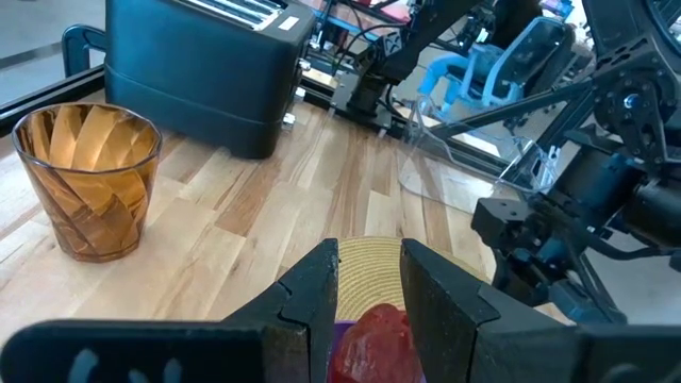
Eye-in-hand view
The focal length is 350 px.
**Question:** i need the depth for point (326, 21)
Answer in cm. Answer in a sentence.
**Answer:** It's roughly 174.1 cm from the lens.

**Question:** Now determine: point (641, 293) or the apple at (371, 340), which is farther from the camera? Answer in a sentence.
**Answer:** Point (641, 293) lies farther out.

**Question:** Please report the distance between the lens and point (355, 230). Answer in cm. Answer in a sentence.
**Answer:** I'd say 45.8 cm.

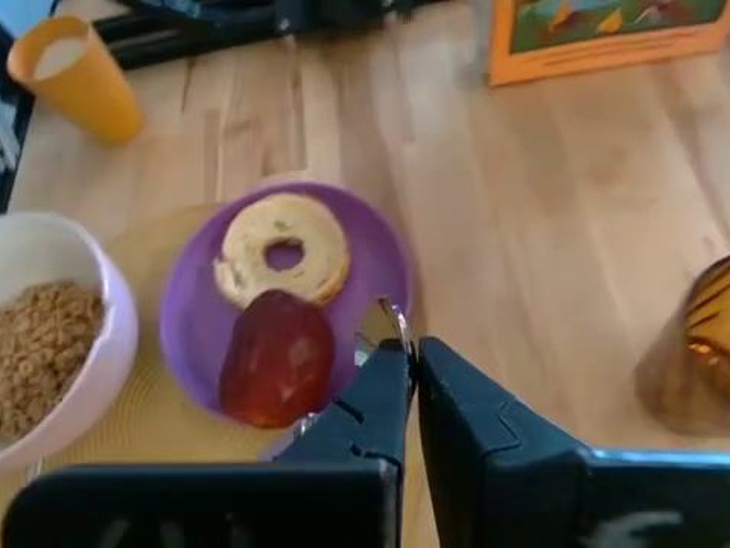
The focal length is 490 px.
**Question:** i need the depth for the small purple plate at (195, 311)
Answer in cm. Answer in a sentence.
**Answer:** It's roughly 39.3 cm from the lens.

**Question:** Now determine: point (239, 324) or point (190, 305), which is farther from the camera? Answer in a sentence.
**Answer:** Point (190, 305) lies farther out.

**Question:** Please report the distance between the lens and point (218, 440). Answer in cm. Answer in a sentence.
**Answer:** I'd say 35.9 cm.

